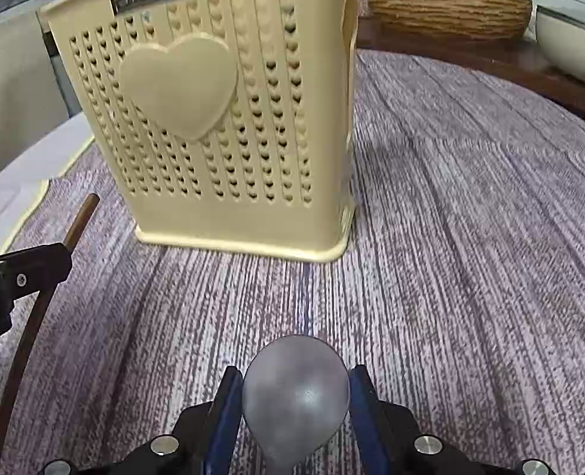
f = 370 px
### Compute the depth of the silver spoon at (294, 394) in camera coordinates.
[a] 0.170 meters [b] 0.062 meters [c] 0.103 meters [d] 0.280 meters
[c]

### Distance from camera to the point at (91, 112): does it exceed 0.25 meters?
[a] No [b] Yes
[a]

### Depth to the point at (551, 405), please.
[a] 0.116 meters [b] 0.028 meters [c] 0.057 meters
[a]

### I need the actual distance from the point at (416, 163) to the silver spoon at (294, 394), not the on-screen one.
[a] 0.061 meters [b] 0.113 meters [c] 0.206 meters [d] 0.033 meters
[c]

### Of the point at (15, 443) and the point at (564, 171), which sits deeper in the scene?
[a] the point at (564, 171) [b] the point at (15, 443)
[a]

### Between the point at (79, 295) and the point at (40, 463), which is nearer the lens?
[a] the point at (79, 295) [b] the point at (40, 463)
[b]

